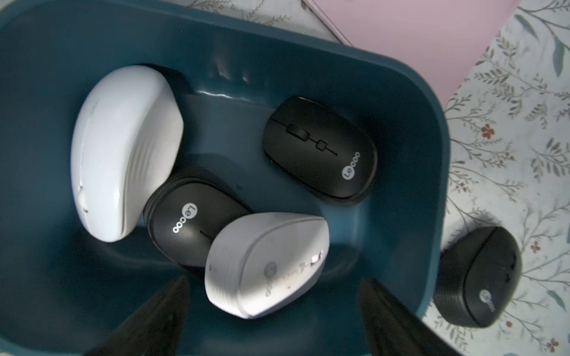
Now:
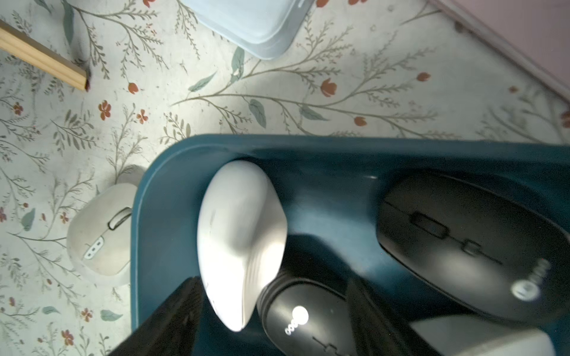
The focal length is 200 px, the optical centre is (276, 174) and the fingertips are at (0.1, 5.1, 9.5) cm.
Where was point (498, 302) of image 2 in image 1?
[335, 183]
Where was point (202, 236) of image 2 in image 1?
[78, 131]
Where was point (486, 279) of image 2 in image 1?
[329, 166]
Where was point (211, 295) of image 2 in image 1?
[84, 201]
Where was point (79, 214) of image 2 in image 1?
out of view
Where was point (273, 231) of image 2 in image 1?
[166, 131]
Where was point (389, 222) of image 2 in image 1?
[272, 133]
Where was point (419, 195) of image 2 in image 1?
[293, 111]
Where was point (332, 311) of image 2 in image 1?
[220, 206]
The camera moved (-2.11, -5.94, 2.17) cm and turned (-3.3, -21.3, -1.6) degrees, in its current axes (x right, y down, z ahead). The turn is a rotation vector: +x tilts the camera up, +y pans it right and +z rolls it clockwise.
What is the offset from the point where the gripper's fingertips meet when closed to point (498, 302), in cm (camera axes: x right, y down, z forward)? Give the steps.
Match in image 1: (335, 183)
Lens distortion: small
With the camera's turn undone = (335, 183) rotated by (3.3, 21.3, 1.6) degrees = (430, 175)
Parallax in y = 175 - 302 = -127 px
Pixels from centre = 175 - 174 = 1 px
Depth = (focal length * move down - pixels from centre * move ahead) / parallax = (200 * (-5.94) - 1 * 2.17) / (-127) = (-1188 - 2.17) / (-127) = -1190.17 / (-127) = 9.4 cm
Right of the camera ~ 10.4 cm
Down from the camera ~ 5.6 cm
From the fingertips = (right, down, depth) - fingertips = (10.4, 5.6, 9.4) - (0.1, 5.1, 9.5) = (10.3, 0.5, -0.1) cm
Would closing now pinch that exact spot? no
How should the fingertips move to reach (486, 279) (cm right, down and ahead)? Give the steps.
Match in image 1: (329, 166)
Lens distortion: small
With the camera's turn undone = (329, 166) rotated by (3.3, 21.3, 1.6) degrees = (423, 155)
Parallax in y = 155 - 279 = -124 px
Pixels from centre = 155 - 174 = -19 px
Depth = (focal length * move down - pixels from centre * move ahead) / parallax = (200 * (-5.94) - (-19) * 2.17) / (-124) = (-1188 - (-41.23)) / (-124) = -1146.77 / (-124) = 9.2 cm
Right of the camera ~ 9.7 cm
Down from the camera ~ 4.5 cm
From the fingertips = (right, down, depth) - fingertips = (9.7, 4.5, 9.2) - (0.1, 5.1, 9.5) = (9.6, -0.6, -0.3) cm
Would closing now pinch that exact spot? no
